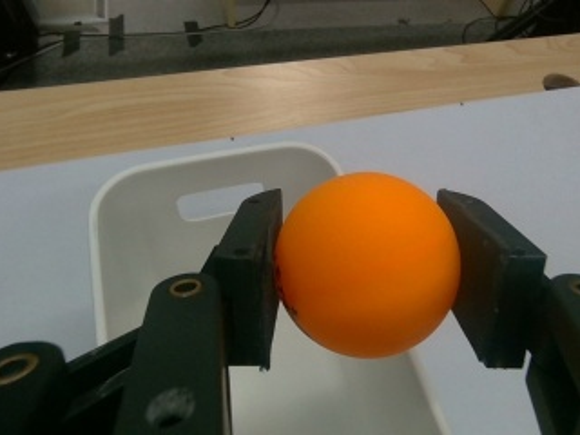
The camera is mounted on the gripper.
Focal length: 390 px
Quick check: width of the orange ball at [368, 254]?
Best guess: 4.0 centimeters.

